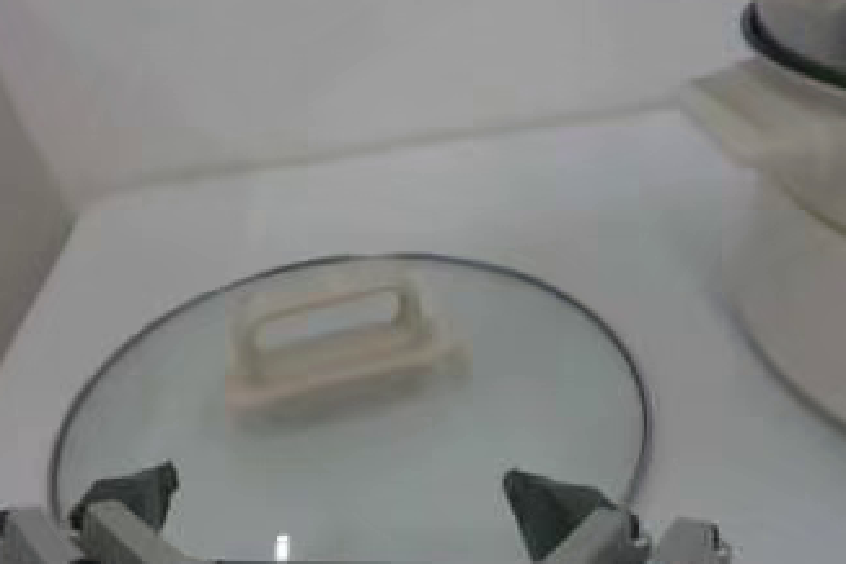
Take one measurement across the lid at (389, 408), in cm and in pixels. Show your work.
Physical size: about 28.4 cm
Edge pixels: (73, 408), (648, 408)
Size in the image = 648 - 73 = 575 px
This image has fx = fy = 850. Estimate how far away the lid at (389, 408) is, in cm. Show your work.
Distance from the camera = focal length * physical size / size in the image = 850 * 28.4 / 575 = 42.0 cm
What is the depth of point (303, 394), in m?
0.427
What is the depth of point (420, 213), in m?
0.577
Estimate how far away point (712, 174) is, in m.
0.556
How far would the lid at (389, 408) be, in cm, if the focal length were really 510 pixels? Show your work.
Distance from the camera = focal length * physical size / size in the image = 510 * 28.4 / 575 = 25.2 cm
